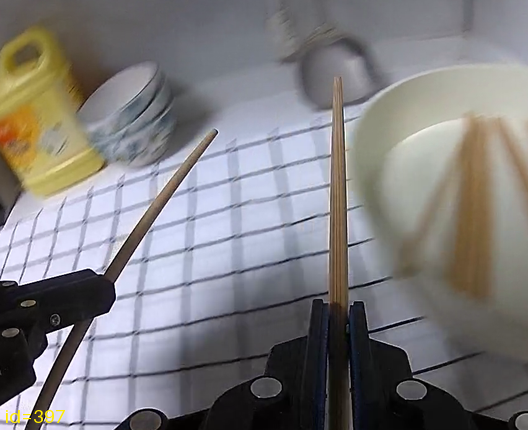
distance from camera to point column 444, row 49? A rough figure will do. 48 cm
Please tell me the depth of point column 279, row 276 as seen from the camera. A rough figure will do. 30 cm
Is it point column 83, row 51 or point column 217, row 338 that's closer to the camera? Point column 217, row 338
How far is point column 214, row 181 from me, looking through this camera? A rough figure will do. 40 cm
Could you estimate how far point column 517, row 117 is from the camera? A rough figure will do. 32 cm
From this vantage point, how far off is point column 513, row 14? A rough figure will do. 35 cm
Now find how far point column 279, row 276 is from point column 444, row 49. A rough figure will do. 42 cm
